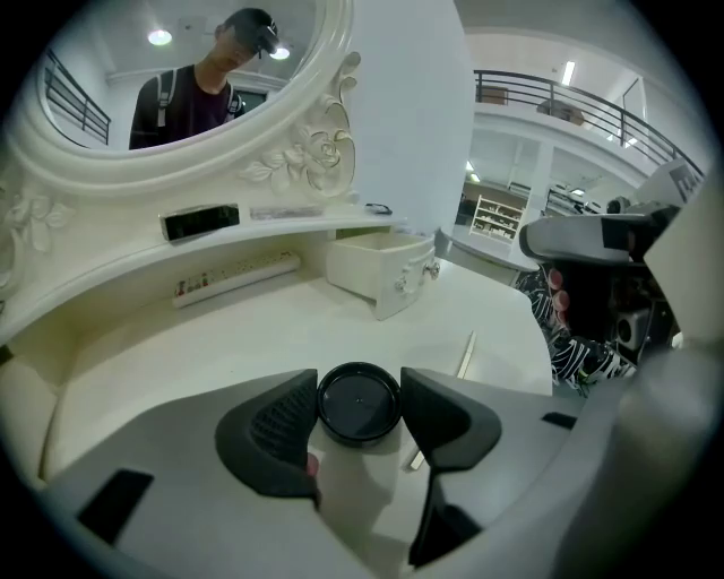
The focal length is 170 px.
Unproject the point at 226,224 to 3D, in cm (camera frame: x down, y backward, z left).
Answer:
(-5.5, -12.1, 11.7)

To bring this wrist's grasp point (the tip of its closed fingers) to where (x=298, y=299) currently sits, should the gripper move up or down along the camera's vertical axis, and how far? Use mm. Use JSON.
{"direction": "up", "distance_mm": 39}

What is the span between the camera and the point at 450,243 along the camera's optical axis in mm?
836

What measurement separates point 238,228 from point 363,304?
6.16 inches

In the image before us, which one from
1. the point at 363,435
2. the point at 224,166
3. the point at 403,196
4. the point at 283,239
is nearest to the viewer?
the point at 363,435

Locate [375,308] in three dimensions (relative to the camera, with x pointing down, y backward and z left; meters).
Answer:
(0.025, -0.206, -0.016)

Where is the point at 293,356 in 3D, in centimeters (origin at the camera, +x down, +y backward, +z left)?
(5.9, -13.4, 5.8)

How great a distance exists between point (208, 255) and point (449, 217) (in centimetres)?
146.4

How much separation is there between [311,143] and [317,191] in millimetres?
85

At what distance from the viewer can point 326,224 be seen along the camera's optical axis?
186 mm

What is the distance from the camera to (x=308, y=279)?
0.247 meters

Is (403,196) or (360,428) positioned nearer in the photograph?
(360,428)

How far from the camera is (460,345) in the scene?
163 millimetres

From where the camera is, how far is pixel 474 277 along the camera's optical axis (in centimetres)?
34.1

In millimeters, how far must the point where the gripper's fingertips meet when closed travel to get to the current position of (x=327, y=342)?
59

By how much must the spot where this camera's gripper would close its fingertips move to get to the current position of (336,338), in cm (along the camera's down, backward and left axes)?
(-0.5, -4.9, 3.2)

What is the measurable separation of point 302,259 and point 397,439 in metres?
0.258

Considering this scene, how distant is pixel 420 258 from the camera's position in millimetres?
195

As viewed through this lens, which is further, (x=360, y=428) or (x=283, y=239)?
(x=283, y=239)

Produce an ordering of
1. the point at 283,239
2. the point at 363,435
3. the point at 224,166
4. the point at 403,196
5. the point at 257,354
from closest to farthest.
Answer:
the point at 363,435 < the point at 257,354 < the point at 224,166 < the point at 283,239 < the point at 403,196

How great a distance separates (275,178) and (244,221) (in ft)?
0.447

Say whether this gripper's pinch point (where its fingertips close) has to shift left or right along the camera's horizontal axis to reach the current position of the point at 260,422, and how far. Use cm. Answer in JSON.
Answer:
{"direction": "left", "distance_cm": 4.2}

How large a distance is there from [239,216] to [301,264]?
142 mm

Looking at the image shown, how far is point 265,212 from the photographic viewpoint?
16.1 centimetres

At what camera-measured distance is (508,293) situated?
29.1cm

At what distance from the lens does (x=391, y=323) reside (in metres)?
0.185

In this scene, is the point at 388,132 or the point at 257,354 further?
the point at 388,132
